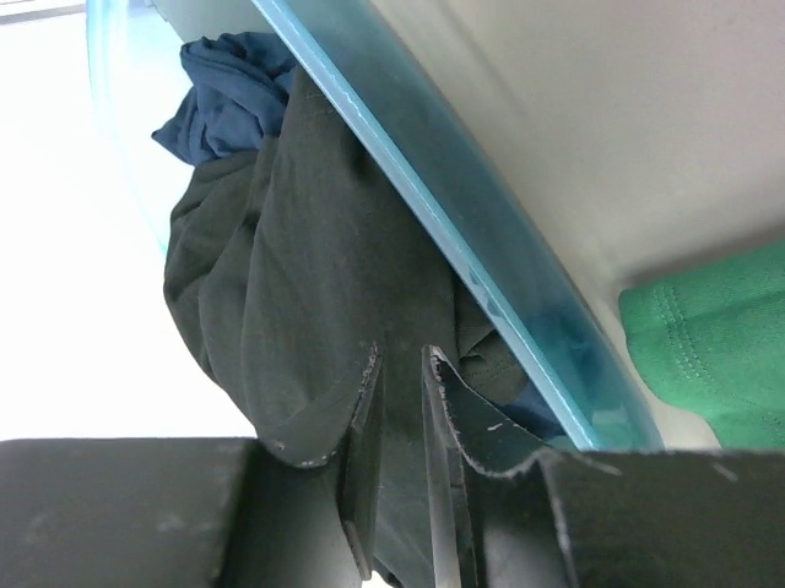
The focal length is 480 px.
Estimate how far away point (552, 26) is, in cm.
16.3
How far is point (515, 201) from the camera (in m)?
0.204
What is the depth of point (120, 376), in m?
0.306
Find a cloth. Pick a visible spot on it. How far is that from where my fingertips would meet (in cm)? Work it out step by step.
Where the fingertips would meet: pixel (401, 356), depth ≈ 14.9 cm
Cloth: pixel (233, 107), depth ≈ 23.7 cm
Ahead = object depth - fingertip depth = 23.7 - 14.9 = 8.8 cm
Right of the fingertips ≈ -8.3 cm
Down from the fingertips ≈ -11.3 cm
Straight-line distance = √(ahead² + right² + down²) = √(8.8² + (-8.3)² + (-11.3)²) = 16.6 cm
